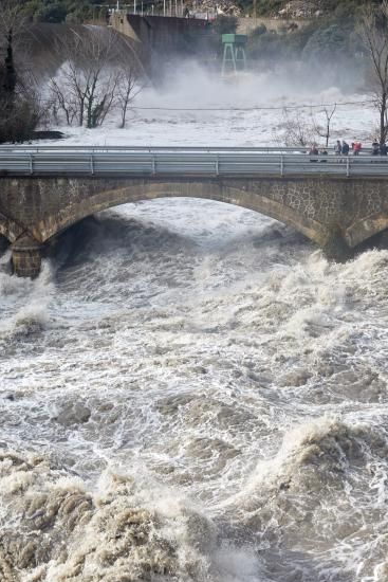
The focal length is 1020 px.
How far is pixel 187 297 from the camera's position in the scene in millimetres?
31157

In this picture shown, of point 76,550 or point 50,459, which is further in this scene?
point 50,459

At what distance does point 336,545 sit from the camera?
55.7 feet

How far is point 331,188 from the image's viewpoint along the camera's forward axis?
32612mm

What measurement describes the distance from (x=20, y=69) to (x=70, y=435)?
138ft

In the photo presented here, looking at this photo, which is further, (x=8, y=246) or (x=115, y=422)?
(x=8, y=246)

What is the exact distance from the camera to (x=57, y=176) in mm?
33604

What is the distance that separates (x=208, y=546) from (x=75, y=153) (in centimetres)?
2080

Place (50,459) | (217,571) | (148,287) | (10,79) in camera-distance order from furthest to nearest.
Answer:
(10,79), (148,287), (50,459), (217,571)

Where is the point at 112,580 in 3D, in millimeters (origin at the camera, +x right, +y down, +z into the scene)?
(-1248, 4435, 15503)

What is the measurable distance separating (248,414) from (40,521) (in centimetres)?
602

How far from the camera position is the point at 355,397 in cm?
2269

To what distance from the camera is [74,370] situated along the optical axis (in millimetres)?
24983

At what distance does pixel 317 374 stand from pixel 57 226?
43.1 feet

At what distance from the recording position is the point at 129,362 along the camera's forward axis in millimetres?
25256

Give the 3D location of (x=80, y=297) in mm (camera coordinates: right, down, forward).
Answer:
(-3576, 217, 32041)

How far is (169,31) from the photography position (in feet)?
246

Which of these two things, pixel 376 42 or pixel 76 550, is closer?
pixel 76 550

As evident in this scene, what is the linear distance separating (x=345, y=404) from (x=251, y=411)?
83.7 inches

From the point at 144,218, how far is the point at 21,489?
2103cm

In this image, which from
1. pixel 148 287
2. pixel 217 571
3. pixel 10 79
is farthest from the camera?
pixel 10 79

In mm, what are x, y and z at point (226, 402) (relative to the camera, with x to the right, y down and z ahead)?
(718, 2445, 22237)

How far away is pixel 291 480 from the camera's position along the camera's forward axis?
61.3 feet
